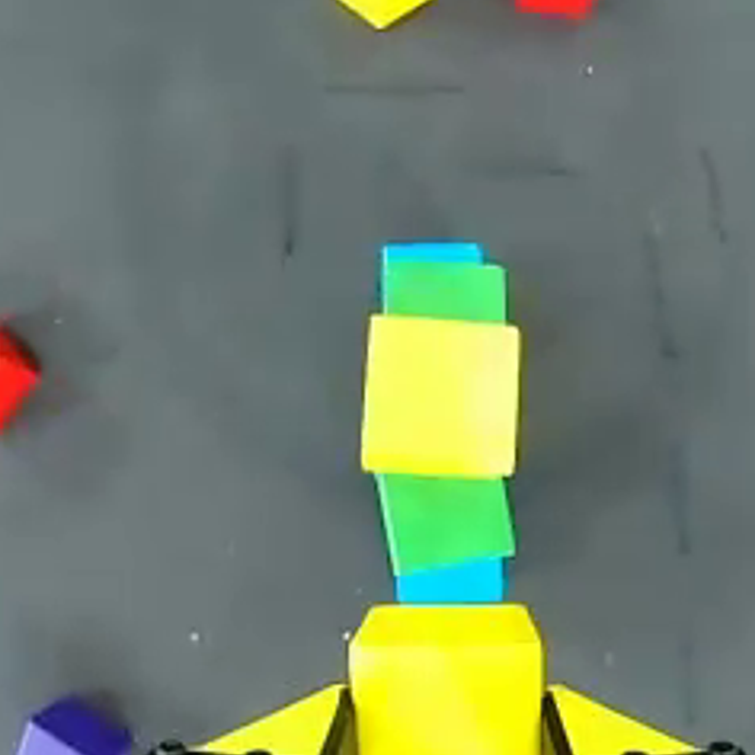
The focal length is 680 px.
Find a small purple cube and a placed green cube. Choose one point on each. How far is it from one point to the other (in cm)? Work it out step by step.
Small purple cube: at (71, 753), depth: about 16.4 cm
Placed green cube: at (439, 523), depth: about 15.8 cm
Offset across the image: about 13.6 cm
Depth offset = 16.4 - 15.8 = 0.6 cm
Distance = sqrt(offset across the image^2 + depth offset^2) = sqrt(13.6^2 + 0.6^2) = 13.6 cm
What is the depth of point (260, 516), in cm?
20.8
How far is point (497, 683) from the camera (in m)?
0.098
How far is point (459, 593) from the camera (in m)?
0.186
